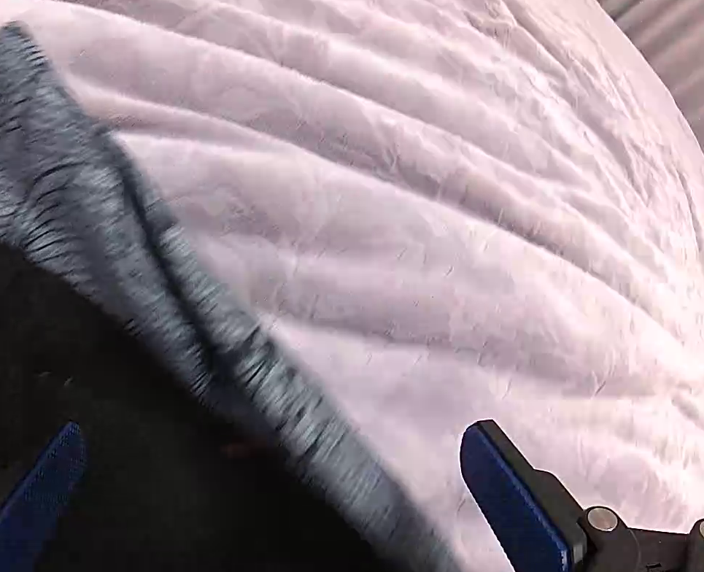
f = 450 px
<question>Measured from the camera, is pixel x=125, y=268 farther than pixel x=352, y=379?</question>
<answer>No.</answer>
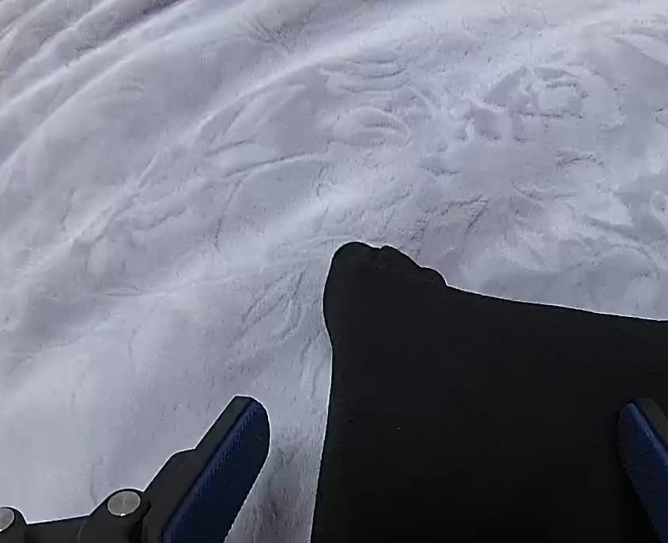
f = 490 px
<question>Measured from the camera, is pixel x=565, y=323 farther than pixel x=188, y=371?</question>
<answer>No.</answer>
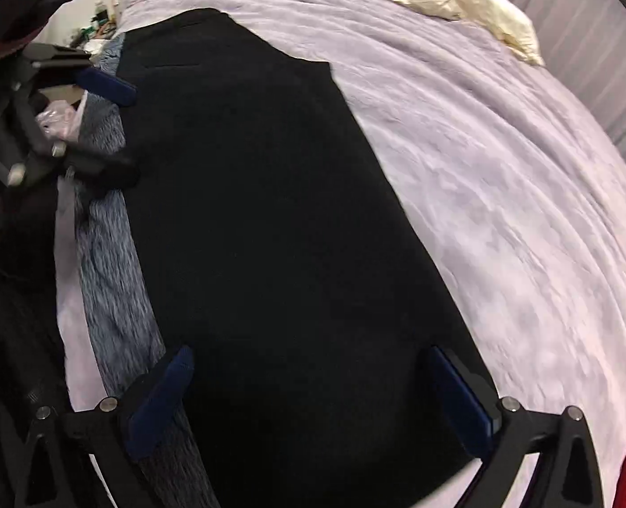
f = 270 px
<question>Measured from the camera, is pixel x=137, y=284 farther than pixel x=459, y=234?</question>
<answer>No.</answer>
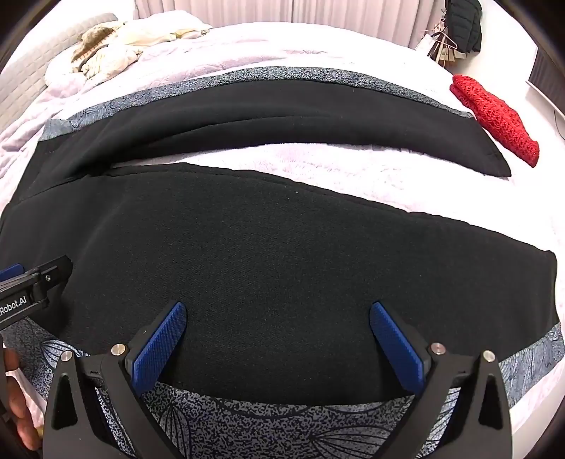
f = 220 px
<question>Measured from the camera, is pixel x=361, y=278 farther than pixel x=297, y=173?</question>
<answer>No.</answer>
